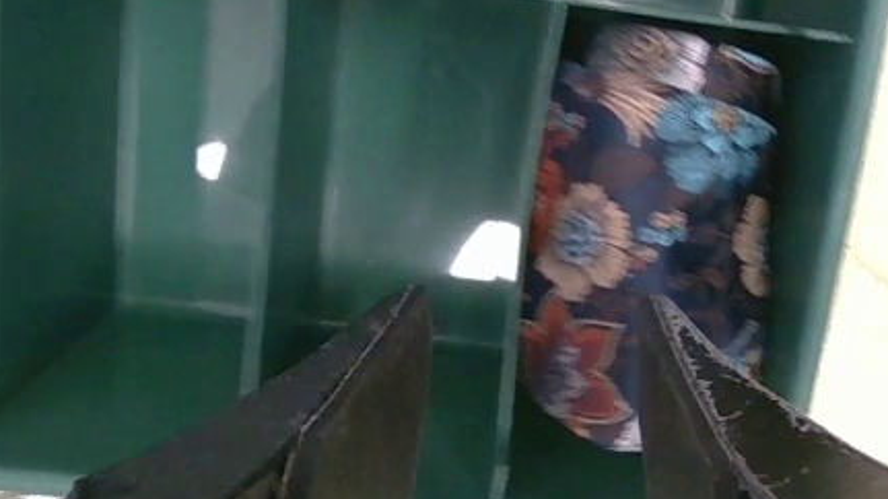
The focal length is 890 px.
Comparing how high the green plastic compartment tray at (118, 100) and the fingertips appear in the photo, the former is higher.
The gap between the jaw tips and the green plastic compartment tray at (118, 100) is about 161 millimetres.
